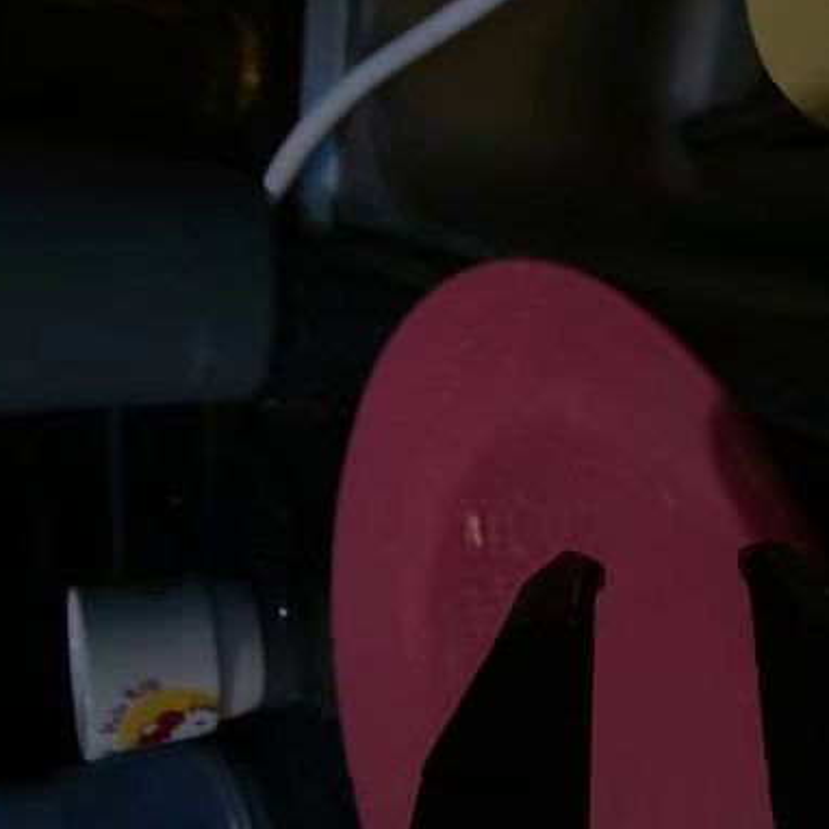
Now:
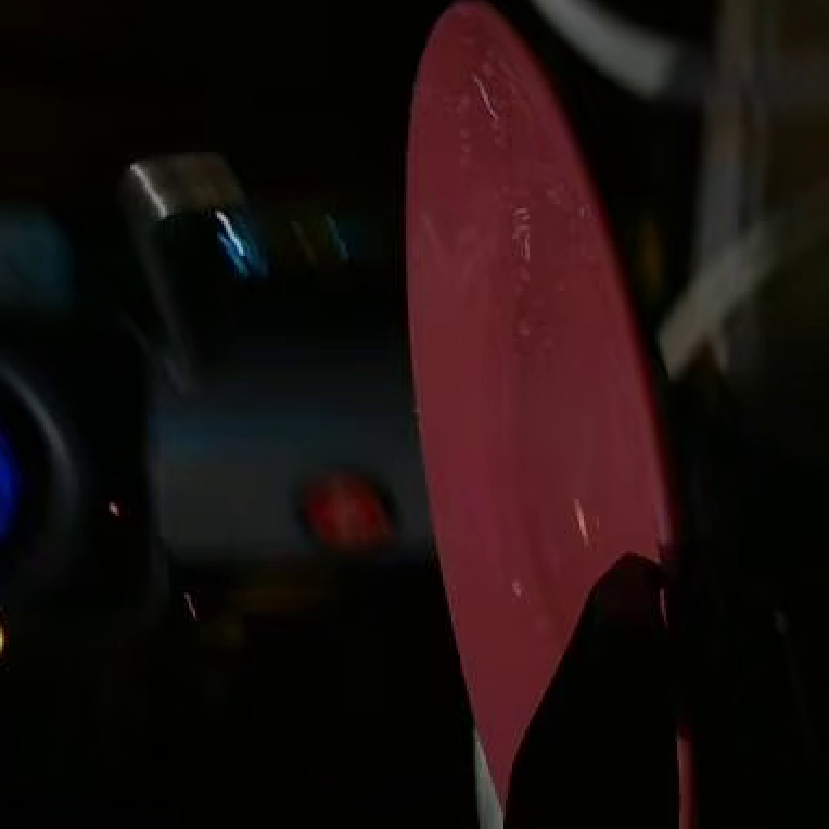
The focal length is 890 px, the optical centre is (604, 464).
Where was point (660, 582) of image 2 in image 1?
on the gripper
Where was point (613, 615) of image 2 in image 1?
on the gripper
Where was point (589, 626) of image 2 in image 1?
on the gripper
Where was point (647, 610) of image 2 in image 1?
on the gripper
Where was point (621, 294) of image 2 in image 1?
moved
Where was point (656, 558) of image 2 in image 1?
on the gripper
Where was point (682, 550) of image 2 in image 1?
on the gripper
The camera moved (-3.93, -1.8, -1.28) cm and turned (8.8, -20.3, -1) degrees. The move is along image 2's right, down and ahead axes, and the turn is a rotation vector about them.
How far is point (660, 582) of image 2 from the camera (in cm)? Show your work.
Match in image 1: it moves with the camera, so can't triangulate
Depth ~ 9.9 cm
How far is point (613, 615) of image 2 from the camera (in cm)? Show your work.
Match in image 1: it moves with the camera, so can't triangulate
Depth ~ 9.2 cm
